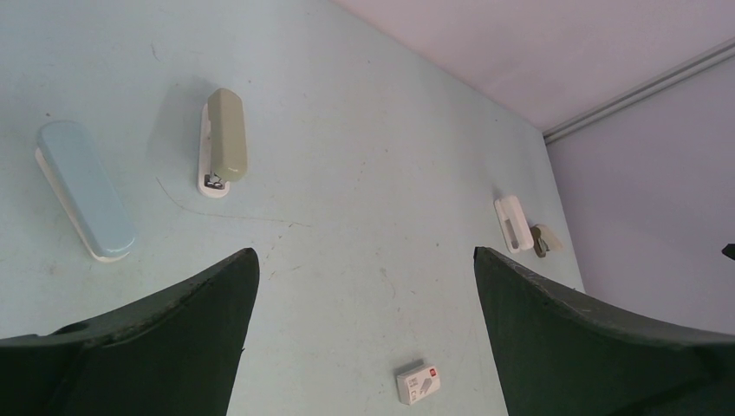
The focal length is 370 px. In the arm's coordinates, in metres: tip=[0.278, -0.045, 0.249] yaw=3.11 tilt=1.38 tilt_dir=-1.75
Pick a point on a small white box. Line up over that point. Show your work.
Small white box: pixel (419, 383)
Spot straight below the gripper: (197, 326)
Gap right in the picture ≈ 0.252 m
Gap up in the picture ≈ -0.043 m
Picture right, in the arm's axes = (cos(yaw), sin(yaw)) = (cos(3.11), sin(3.11)) = (-1.000, 0.032)
Picture up, in the arm's axes = (-sin(yaw), cos(yaw)) = (-0.032, -1.000)
Move = gap right · picture right + gap up · picture up = 0.252 · (-1.000, 0.032) + (-0.043) · (-0.032, -1.000) = (-0.251, 0.051) m
Target = tip + move = (0.278, -0.045) + (-0.251, 0.051) = (0.027, 0.006) m
Distance to move = √((-0.251)² + 0.051²) = 0.256 m
Already lined up (within 0.02 m)? 0.256 ≥ 0.02, so no
